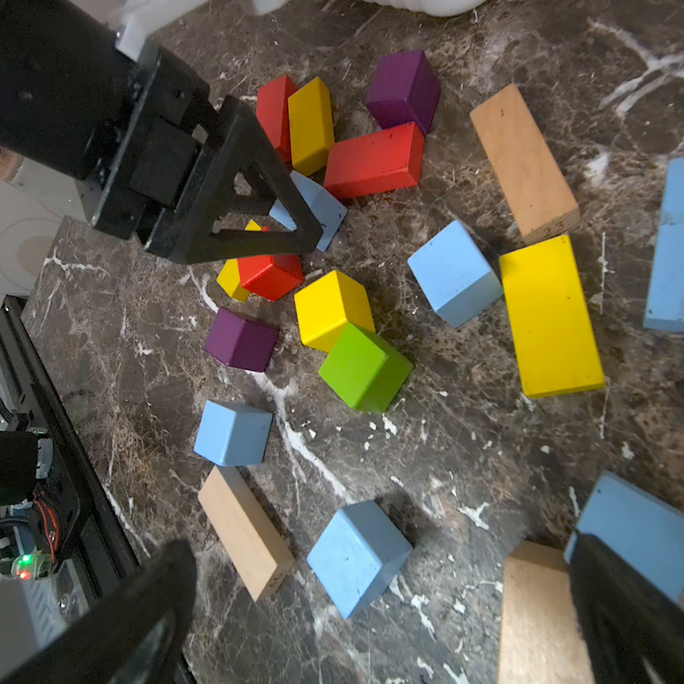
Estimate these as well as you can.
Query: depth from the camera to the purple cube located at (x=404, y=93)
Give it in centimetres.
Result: 20.6 cm
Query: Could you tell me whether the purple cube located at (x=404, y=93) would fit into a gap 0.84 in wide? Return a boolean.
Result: false
